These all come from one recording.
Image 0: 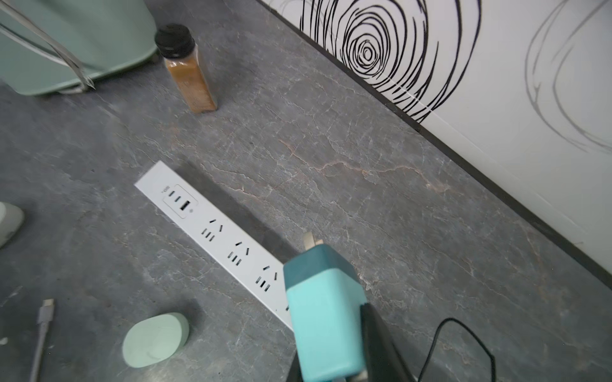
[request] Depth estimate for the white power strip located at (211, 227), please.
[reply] About 216 mm.
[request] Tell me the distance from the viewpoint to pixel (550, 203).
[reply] About 296 mm.
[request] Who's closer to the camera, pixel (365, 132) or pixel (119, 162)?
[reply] Pixel (119, 162).
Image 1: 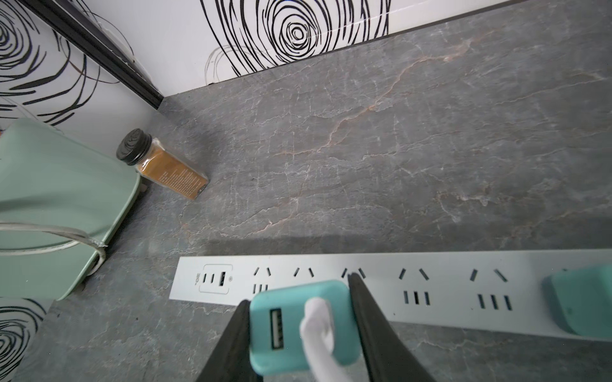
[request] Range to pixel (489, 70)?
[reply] About 222 mm.
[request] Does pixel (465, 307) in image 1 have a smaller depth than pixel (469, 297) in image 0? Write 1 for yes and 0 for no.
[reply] 1
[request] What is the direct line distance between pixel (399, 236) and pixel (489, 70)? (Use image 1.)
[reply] About 190 mm.
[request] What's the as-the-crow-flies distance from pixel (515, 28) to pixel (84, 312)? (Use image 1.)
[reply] About 624 mm.
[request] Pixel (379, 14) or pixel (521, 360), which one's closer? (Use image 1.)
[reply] Pixel (521, 360).
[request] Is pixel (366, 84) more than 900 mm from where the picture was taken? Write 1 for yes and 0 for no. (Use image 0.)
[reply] 0
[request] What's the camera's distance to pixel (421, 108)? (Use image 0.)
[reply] About 350 mm.
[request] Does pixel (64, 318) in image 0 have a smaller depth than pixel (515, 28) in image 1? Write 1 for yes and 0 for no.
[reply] 1
